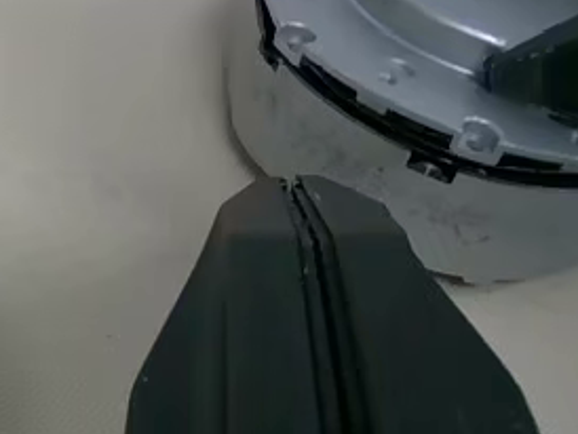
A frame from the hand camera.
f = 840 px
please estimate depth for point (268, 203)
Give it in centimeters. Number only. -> 8.6
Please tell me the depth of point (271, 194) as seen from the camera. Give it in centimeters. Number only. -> 8.8
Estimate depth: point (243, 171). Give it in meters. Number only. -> 0.162
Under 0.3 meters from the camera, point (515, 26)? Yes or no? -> Yes
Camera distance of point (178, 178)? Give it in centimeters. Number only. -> 15.6
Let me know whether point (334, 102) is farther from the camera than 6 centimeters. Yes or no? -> Yes
